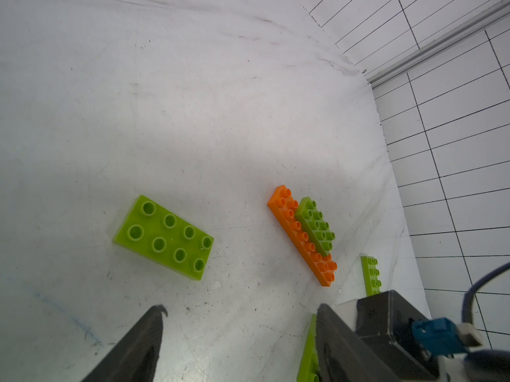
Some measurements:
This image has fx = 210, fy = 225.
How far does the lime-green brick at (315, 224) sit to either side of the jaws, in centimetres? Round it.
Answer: The sideways correction needed to align the end effector with the lime-green brick at (315, 224) is 10 centimetres to the right.
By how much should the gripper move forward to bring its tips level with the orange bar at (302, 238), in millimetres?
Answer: Along the gripper's pointing direction, the orange bar at (302, 238) lies ahead of the fingertips by 131 millimetres.
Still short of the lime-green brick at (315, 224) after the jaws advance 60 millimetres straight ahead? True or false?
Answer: True
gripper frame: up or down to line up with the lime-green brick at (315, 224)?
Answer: In the end effector's frame, pointing straight at the lime-green brick at (315, 224) requires the gripper to move down.
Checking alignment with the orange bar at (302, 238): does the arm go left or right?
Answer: Horizontally, the orange bar at (302, 238) is offset from the gripper to the right.
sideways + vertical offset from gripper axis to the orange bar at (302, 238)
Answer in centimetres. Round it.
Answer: To center the orange bar at (302, 238) on the tool axis, the gripper moves 8 centimetres to the right and 7 centimetres down.
